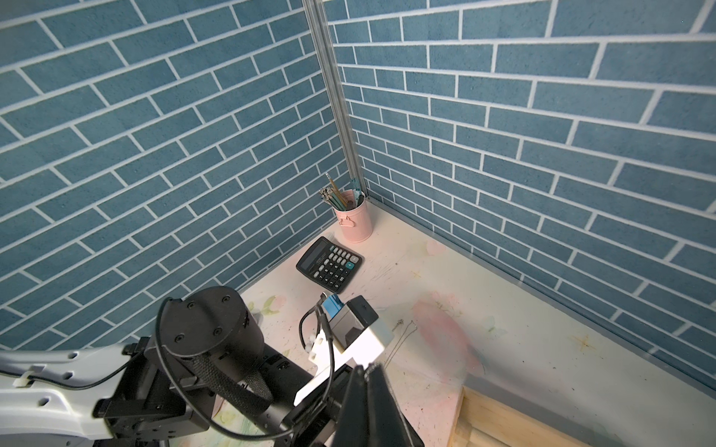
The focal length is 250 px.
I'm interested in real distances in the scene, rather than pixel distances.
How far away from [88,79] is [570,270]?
0.90 metres

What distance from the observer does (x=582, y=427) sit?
384mm

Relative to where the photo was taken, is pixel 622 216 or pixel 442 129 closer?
pixel 622 216

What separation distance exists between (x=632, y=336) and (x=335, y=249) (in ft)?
2.05

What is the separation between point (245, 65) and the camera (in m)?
0.55

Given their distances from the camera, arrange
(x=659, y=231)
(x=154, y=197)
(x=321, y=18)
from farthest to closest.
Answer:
(x=321, y=18) > (x=154, y=197) > (x=659, y=231)

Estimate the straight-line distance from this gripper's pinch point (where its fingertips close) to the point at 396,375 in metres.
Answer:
0.45

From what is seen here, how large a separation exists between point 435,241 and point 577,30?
467mm

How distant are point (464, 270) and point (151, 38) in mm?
759

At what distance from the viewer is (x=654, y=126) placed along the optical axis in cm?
28.8

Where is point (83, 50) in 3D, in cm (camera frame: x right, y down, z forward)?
(-44.4, -27.0, 40.2)

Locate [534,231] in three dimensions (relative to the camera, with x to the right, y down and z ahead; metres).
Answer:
(0.332, 0.000, 0.482)

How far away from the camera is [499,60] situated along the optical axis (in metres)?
0.37

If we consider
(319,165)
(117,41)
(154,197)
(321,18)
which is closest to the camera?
(117,41)

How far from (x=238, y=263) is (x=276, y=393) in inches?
22.78

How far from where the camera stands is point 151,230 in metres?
0.56

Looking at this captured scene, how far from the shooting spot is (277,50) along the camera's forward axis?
0.58 metres

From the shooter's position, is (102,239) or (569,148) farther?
(102,239)

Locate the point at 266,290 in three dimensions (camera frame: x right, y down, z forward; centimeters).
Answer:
(-26.3, 15.3, 69.4)

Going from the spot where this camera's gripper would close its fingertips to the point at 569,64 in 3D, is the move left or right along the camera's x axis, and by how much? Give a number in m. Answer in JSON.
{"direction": "right", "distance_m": 0.260}

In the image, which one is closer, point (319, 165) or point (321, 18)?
point (321, 18)

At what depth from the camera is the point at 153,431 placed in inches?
8.69

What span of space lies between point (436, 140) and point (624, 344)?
19.34 inches

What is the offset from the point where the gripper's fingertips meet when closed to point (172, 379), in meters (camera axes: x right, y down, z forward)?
(-0.156, 0.063, 0.111)

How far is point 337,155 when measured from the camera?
0.81 metres

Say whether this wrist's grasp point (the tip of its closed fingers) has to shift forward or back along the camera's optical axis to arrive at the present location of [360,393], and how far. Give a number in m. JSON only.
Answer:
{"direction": "back", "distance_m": 0.018}

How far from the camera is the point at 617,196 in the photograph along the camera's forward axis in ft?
1.15
